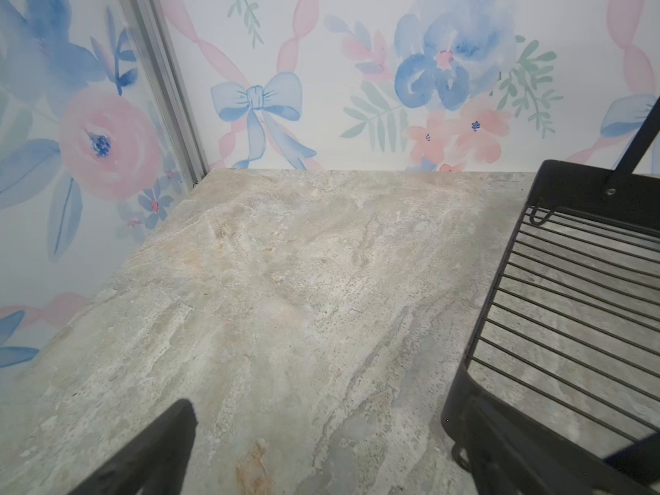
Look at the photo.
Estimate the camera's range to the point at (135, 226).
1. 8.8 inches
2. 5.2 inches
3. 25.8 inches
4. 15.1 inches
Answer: 4.
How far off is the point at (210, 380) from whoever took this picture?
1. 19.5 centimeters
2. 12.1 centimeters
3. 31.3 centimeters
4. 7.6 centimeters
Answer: 1.
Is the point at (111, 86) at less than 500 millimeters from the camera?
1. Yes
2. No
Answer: 1.
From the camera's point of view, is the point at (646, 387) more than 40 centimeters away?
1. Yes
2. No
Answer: 2.
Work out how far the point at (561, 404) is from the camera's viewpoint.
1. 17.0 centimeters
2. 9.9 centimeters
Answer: 1.
